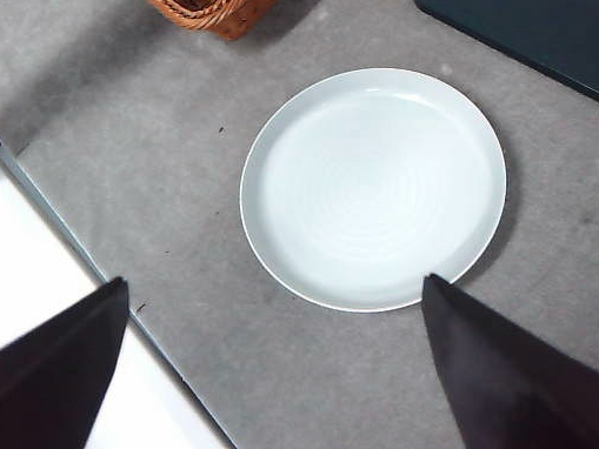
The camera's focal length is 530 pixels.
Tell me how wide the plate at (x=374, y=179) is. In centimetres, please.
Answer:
Around 18.5 centimetres, I'd say.
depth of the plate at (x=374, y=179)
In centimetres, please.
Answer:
38.7 centimetres or so.
